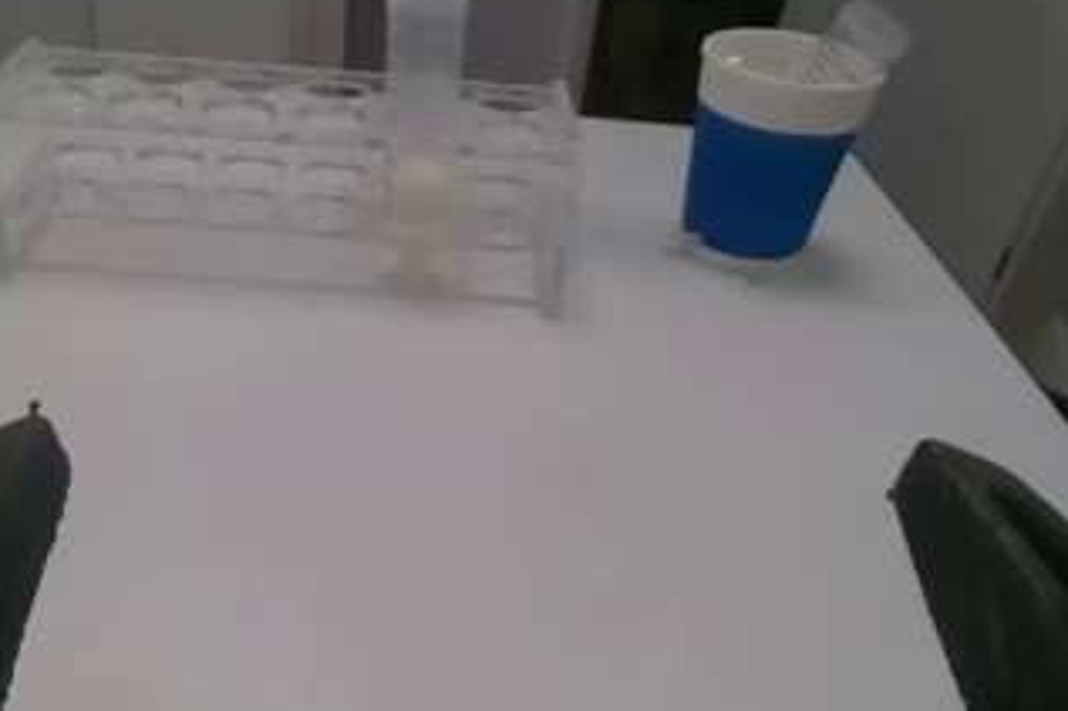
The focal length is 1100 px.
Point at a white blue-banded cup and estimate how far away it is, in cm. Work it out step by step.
Position in the image: (776, 116)
Edges: (769, 256), (795, 35)
Size in the image = sqrt((795 - 769)^2 + (256 - 35)^2) = 223 px
Physical size: about 9.9 cm
Depth = focal length * physical size / size in the image = 1100 * 9.9 / 223 = 48.8 cm
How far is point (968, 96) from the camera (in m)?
1.428
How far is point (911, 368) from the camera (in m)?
0.449
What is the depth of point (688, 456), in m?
0.389
